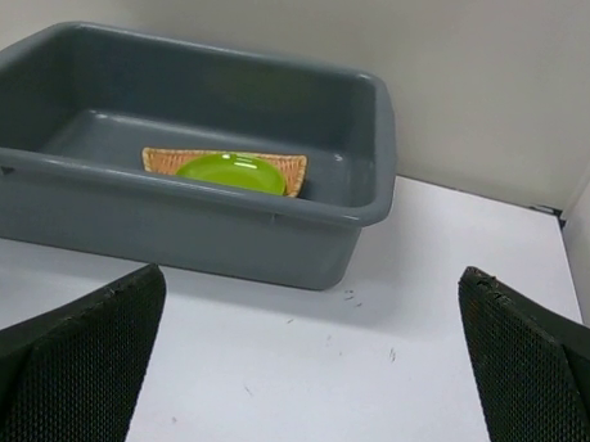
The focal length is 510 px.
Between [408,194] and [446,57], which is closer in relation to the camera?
[446,57]

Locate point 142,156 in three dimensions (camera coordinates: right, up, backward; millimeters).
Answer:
(-228, 97, -770)

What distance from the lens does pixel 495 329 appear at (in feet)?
0.370

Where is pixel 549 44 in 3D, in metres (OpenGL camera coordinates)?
(0.341, 0.237, -0.646)

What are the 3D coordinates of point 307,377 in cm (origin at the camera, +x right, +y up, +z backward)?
(1.4, -15.7, -51.1)

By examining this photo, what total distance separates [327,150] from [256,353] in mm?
385

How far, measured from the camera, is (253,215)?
0.511 metres

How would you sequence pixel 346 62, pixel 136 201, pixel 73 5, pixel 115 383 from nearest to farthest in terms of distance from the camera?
pixel 115 383 → pixel 136 201 → pixel 346 62 → pixel 73 5

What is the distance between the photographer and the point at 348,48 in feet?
2.400

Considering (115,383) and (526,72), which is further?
(526,72)

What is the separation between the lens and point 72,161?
50.0 centimetres

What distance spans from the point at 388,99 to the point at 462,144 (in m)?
0.164

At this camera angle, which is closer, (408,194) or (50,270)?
(50,270)

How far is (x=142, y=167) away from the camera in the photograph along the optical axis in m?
0.751

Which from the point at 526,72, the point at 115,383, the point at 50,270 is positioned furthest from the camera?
the point at 526,72

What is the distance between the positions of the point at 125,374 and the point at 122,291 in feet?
0.066

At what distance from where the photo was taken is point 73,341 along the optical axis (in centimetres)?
10.1

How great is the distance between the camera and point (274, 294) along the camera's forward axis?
0.592m

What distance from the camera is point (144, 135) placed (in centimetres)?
81.5

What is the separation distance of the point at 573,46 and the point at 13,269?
29.22 inches

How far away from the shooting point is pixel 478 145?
2.513ft

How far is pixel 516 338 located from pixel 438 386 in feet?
1.492

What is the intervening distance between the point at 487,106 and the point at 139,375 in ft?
2.310
